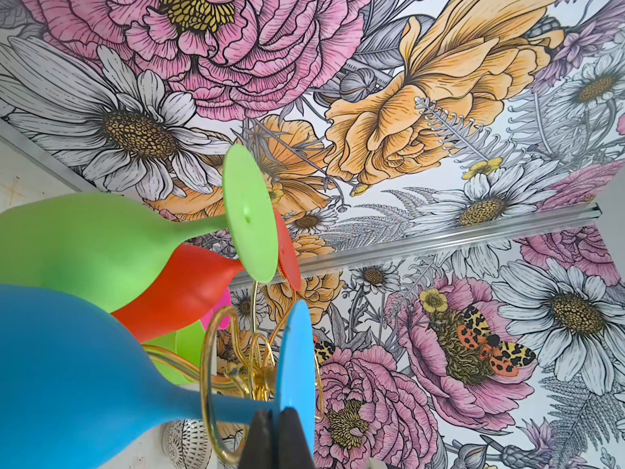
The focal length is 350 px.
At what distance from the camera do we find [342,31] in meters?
0.40

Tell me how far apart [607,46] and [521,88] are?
0.10 m

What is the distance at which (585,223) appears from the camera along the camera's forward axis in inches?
34.91

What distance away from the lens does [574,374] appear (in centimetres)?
78.8

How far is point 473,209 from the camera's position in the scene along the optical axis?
2.758 ft

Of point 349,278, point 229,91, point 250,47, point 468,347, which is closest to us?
point 250,47

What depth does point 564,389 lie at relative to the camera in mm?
782

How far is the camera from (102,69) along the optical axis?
383mm

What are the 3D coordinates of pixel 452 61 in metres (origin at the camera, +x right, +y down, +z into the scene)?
(0.177, -0.209, 0.469)

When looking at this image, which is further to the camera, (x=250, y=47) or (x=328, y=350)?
(x=328, y=350)

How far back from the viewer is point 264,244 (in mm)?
203

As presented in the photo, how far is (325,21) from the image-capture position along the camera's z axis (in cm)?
39.0

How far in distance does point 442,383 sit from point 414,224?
345 millimetres

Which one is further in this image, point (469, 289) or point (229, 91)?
point (469, 289)

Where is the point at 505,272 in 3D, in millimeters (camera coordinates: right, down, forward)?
(456, 84, 887)

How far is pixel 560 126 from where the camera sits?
2.061 feet

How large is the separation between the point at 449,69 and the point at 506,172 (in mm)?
328

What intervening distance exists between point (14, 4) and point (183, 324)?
0.34 meters

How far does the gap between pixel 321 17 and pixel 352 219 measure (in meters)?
0.47

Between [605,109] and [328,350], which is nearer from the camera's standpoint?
[605,109]

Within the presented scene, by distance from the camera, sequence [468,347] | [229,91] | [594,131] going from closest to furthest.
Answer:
[229,91] → [594,131] → [468,347]

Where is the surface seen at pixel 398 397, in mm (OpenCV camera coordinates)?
(193, 350, 828)

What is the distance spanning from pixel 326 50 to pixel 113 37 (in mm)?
240
